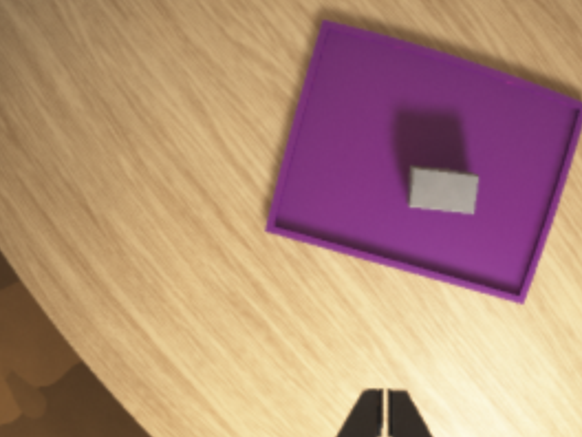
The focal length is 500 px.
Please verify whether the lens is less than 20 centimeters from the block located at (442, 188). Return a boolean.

false

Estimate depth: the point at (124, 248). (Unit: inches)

approx. 19 inches

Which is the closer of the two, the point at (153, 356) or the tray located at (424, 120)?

the tray located at (424, 120)

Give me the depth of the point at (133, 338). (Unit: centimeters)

approx. 50 centimeters

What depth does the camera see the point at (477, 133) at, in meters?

approx. 0.41 meters

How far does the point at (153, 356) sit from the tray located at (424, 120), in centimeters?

approx. 36 centimeters

